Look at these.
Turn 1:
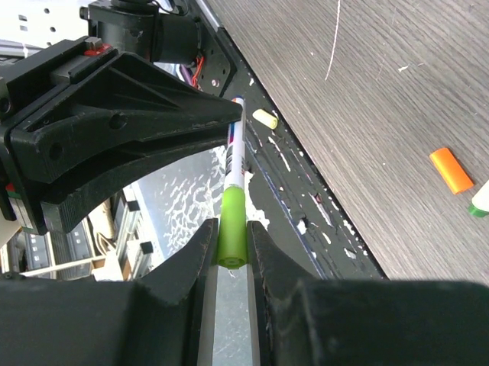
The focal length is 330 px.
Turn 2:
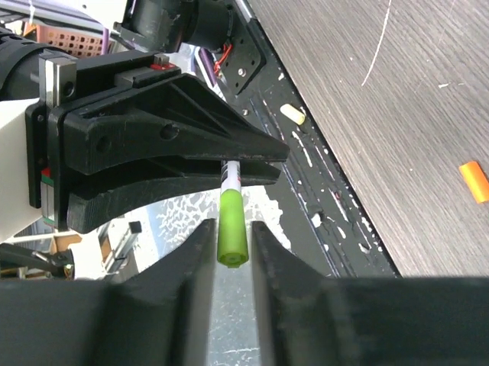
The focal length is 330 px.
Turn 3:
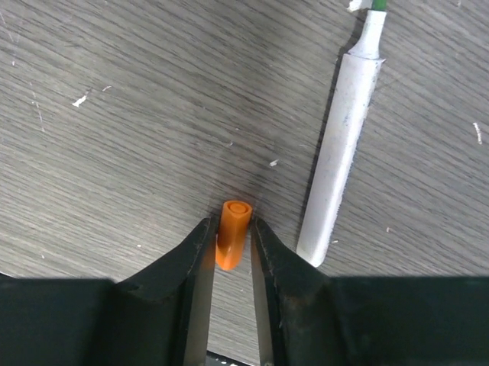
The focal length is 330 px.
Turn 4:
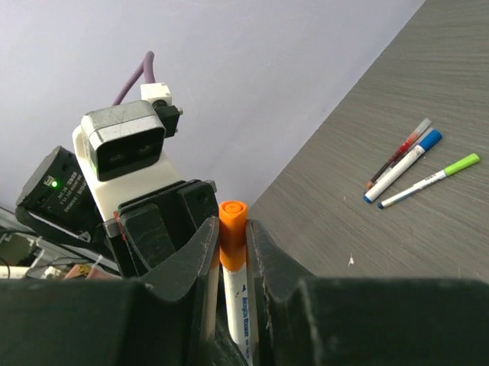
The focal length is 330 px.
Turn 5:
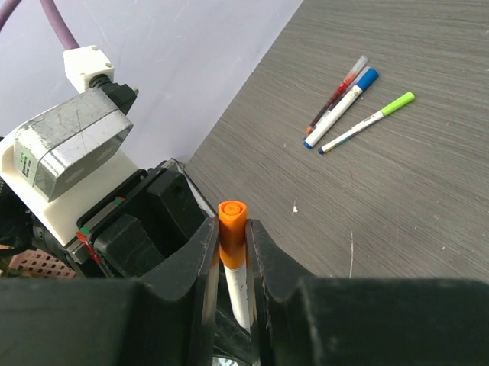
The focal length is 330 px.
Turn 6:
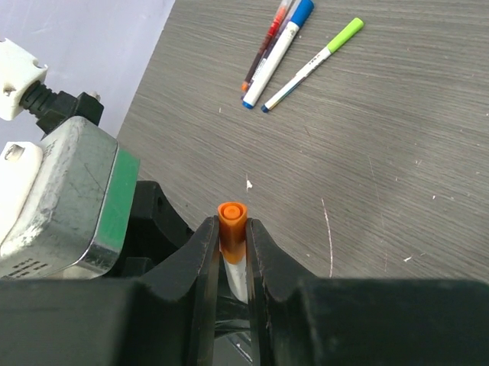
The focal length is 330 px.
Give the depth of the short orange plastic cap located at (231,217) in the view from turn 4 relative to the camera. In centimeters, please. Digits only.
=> 13.1
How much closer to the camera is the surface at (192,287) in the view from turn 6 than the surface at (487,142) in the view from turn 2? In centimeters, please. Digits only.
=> 17.2
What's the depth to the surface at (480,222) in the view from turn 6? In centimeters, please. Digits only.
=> 26.1
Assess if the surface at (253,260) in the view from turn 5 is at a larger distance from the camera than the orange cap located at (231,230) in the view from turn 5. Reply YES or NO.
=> NO
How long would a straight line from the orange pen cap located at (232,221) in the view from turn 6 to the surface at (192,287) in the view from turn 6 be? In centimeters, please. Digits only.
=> 6.2
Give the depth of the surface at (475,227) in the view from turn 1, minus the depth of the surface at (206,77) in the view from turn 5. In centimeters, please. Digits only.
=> -50.6
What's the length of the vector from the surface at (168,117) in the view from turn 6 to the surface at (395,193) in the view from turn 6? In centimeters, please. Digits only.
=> 35.6
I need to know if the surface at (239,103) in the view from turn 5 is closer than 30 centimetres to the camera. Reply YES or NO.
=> NO
